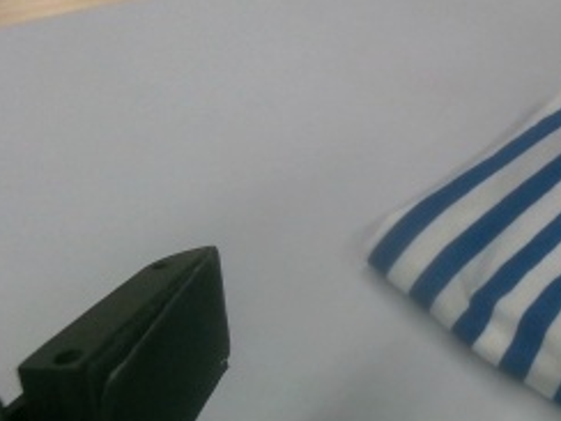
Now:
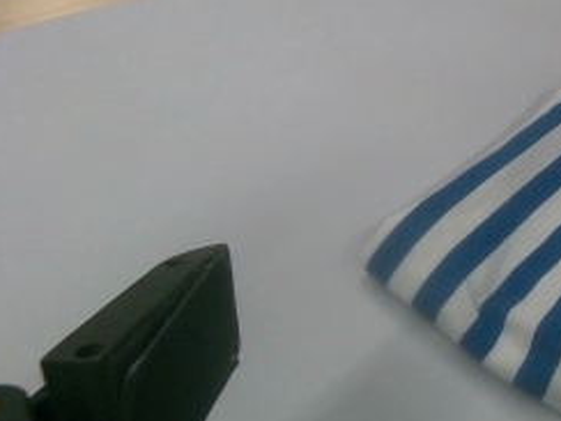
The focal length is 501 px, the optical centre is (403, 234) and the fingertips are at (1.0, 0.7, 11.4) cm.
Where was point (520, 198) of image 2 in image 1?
[509, 202]
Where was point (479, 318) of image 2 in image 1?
[470, 307]
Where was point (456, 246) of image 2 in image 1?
[451, 243]
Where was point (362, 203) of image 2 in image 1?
[363, 201]
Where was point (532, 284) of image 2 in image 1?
[518, 278]
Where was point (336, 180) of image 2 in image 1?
[339, 179]
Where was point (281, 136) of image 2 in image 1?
[285, 136]
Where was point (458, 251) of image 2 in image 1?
[453, 247]
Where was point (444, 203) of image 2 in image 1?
[441, 203]
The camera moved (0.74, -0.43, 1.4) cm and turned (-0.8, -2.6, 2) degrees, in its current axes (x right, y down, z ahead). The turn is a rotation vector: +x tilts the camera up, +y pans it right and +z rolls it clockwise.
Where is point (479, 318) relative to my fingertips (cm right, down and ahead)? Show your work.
In image 1: (470, 307)
Lens distortion: small
Without the rotation = (470, 307) rotated by (0.8, 2.6, -2) degrees = (496, 298)
Parallax in y = 298 - 318 = -20 px
Pixels from centre = 298 - 234 = 64 px
Depth = (focal length · move down - pixels from centre · move ahead) / parallax = (501 · (-0.43) - 64 · 1.4) / (-20) = (-215.43 - 89.6) / (-20) = -305.03 / (-20) = 15.3 cm
Right of the camera = (x - centre x) · depth / focal length = (479 - 403) · 15.3 / 501 = 2.3 cm
Down from the camera = (y - centre y) · depth / focal length = (318 - 234) · 15.3 / 501 = 2.6 cm
Offset = (right, down, depth) - fingertips = (2.3, 2.6, 15.3) - (1.0, 0.7, 11.4) = (1.3, 1.9, 3.9) cm
Between the fingers? no
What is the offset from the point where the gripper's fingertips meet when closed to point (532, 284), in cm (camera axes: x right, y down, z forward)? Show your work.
In image 1: (518, 278)
Lens distortion: small
Without the rotation = (518, 278) rotated by (0.8, 2.6, -2) degrees = (543, 267)
Parallax in y = 267 - 284 = -17 px
Pixels from centre = 267 - 234 = 33 px
Depth = (focal length · move down - pixels from centre · move ahead) / parallax = (501 · (-0.43) - 33 · 1.4) / (-17) = (-215.43 - 46.2) / (-17) = -261.63 / (-17) = 15.4 cm
Right of the camera = (x - centre x) · depth / focal length = (532 - 403) · 15.4 / 501 = 4.0 cm
Down from the camera = (y - centre y) · depth / focal length = (284 - 234) · 15.4 / 501 = 1.5 cm
Offset = (right, down, depth) - fingertips = (4.0, 1.5, 15.4) - (1.0, 0.7, 11.4) = (3.0, 0.8, 4.0) cm
Between the fingers? no
